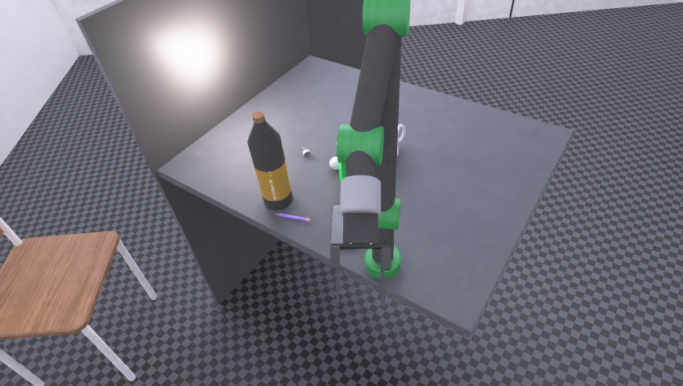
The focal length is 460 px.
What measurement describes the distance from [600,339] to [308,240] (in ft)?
4.497

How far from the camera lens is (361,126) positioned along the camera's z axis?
2.620 ft

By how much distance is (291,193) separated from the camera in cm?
134.6

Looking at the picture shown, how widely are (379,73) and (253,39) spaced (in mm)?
1021

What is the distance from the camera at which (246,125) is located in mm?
1649

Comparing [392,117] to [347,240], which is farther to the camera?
[392,117]

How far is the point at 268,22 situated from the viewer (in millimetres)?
1695

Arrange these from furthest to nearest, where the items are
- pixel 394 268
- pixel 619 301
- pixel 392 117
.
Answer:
pixel 619 301, pixel 394 268, pixel 392 117

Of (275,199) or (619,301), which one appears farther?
(619,301)

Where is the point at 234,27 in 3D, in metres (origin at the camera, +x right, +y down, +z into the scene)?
(-0.366, -0.568, 1.567)

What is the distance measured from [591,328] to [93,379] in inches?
81.38

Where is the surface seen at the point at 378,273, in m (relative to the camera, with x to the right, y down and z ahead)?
(0.093, 0.199, 1.133)

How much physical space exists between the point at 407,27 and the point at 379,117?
15.7 centimetres

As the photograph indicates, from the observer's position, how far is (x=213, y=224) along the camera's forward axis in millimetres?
1853

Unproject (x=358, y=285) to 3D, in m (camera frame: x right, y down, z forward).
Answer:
(0.080, 0.427, 2.115)

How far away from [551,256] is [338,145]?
1.723 meters

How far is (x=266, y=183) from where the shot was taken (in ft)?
4.155

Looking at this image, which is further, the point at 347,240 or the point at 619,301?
the point at 619,301

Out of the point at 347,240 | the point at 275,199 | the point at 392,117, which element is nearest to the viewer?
the point at 347,240

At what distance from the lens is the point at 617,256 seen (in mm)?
2130

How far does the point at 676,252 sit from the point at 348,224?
2.067 m

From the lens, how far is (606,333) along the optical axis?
1871 mm

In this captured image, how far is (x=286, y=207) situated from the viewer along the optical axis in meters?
1.347
